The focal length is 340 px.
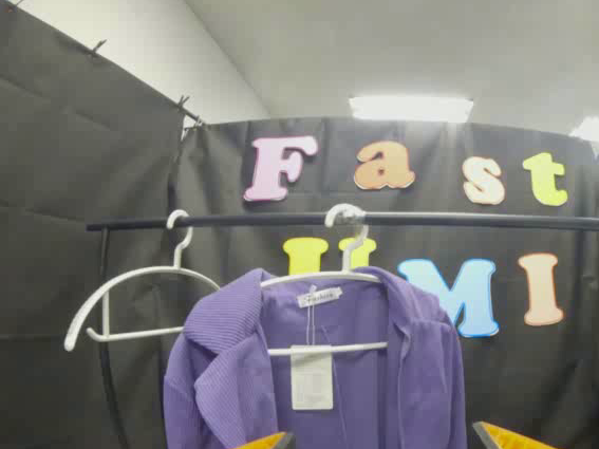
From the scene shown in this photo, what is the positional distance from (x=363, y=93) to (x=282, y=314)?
336.2 cm

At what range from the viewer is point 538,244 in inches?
41.62

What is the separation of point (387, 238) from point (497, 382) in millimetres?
742

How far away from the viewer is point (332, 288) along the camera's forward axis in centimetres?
41.5

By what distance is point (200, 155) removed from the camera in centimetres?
152.2

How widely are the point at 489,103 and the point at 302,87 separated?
189.8 cm

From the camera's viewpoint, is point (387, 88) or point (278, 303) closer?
point (278, 303)

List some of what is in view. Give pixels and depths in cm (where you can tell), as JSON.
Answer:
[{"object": "black rail", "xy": [372, 220], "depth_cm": 42.2}, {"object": "purple jacket", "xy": [330, 406], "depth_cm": 35.6}, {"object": "white hanger", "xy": [342, 274]}]

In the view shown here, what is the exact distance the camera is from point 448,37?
2.065 meters

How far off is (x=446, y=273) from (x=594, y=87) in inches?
98.30

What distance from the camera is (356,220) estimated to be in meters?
0.422

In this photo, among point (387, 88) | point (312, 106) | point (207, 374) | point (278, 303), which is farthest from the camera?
point (312, 106)

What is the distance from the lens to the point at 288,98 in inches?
138.56

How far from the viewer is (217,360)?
10.89 inches

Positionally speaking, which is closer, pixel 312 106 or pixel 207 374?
pixel 207 374

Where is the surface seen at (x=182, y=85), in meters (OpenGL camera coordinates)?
(-0.845, 1.084, -2.042)

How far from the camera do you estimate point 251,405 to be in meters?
0.278

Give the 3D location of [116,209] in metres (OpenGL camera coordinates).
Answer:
(-0.696, 0.083, -1.143)
